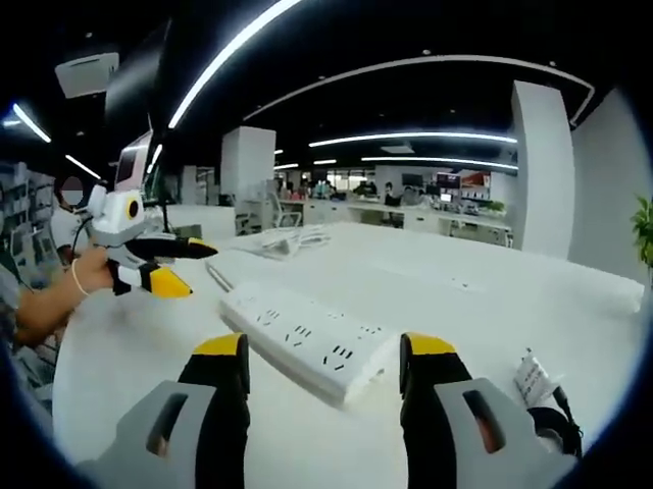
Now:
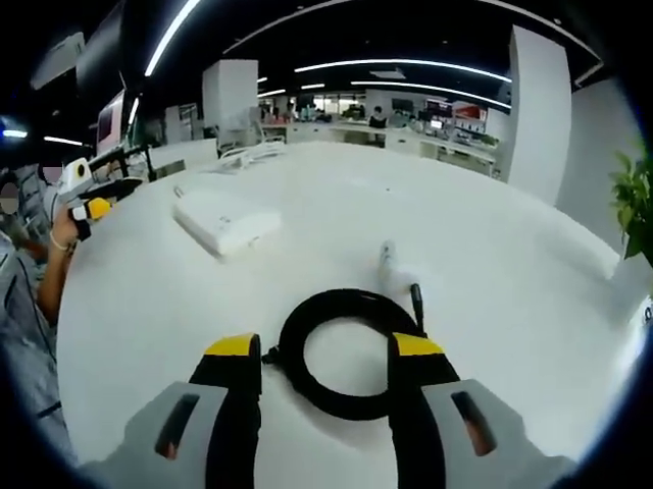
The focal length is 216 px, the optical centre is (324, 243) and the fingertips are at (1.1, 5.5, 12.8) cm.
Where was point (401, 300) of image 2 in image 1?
[546, 401]
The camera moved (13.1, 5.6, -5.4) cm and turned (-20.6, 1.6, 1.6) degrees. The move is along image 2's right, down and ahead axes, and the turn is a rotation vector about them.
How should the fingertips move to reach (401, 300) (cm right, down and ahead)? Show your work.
Same point in image 1: (546, 401)
Lens distortion: too large to triangulate
Depth ≈ 17.0 cm
Right of the camera ≈ 6.5 cm
Down from the camera ≈ 4.8 cm
Offset = (right, down, depth) - fingertips = (6.5, 4.8, 17.0) - (1.1, 5.5, 12.8) = (5.4, -0.7, 4.2) cm
Would closing now pinch that exact spot? no
